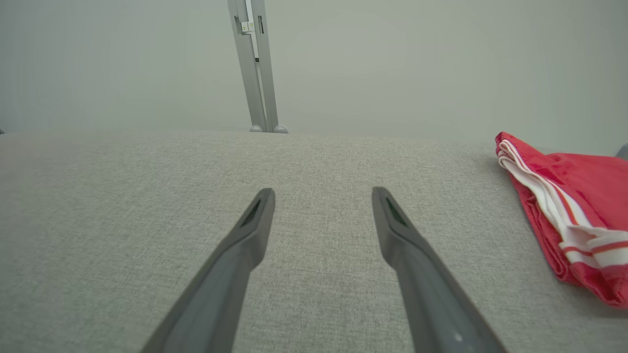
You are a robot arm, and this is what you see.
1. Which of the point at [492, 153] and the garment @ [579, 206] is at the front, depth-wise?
The nearer to the camera, of the point at [492, 153] and the garment @ [579, 206], is the garment @ [579, 206].
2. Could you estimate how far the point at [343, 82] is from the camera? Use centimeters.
The point at [343, 82] sits 59.0 cm from the camera.
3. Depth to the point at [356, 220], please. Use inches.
In camera coordinates, the point at [356, 220] has a depth of 7.7 in.
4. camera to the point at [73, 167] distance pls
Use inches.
The point at [73, 167] is at a depth of 10.9 in.
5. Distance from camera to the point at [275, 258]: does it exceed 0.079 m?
Yep.
